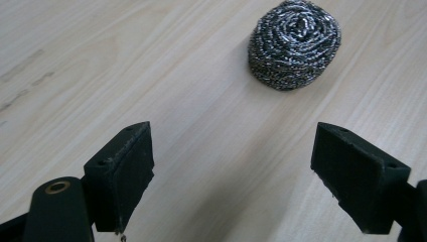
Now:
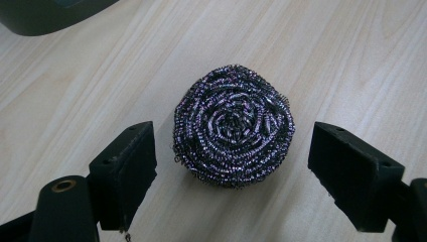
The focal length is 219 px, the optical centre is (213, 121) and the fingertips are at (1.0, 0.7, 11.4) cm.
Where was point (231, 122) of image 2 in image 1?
[300, 25]
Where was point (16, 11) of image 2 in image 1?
out of view
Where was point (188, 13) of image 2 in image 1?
out of view
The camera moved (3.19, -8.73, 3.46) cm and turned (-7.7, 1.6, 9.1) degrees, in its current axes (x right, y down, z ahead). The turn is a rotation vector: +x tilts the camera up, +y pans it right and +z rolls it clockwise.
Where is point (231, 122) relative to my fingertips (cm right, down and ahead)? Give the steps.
Same point in image 1: (300, 25)
Lens distortion: small
Corrected for the turn = (300, 25) rotated by (7.7, -1.6, -9.1) degrees = (280, -25)
Disparity in y = -25 - 122 = -147 px
Pixels from centre = -25 - 121 = -146 px
Depth = (focal length * move down - pixels from centre * move ahead) / disparity = (219 * (-8.73) - (-146) * 3.46) / (-147) = (-1911.87 - (-505.16)) / (-147) = -1406.71 / (-147) = 9.6 cm
Right of the camera = (x - centre x) * depth / focal length = (231 - 213) * 9.6 / 219 = 0.8 cm
Down from the camera = (y - centre y) * depth / focal length = (122 - 121) * 9.6 / 219 = 0.0 cm
From the fingertips = (right, down, depth) - fingertips = (0.8, 0.0, 9.6) - (1.0, 0.7, 11.4) = (-0.2, -0.7, -1.8) cm
If I closed now, would that point be between the fingertips? maybe
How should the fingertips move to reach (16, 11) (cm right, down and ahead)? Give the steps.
Same point in image 1: out of view, so can't triangulate
Depth by eye ≈ 13.7 cm
Right of the camera = (x - centre x) * depth / focal length = (16 - 213) * 13.7 / 219 = -12.3 cm
Down from the camera = (y - centre y) * depth / focal length = (11 - 121) * 13.7 / 219 = -6.9 cm
From the fingertips = (right, down, depth) - fingertips = (-12.3, -6.9, 13.7) - (1.0, 0.7, 11.4) = (-13.3, -7.6, 2.3) cm
If I closed now, would that point be between the fingertips? no
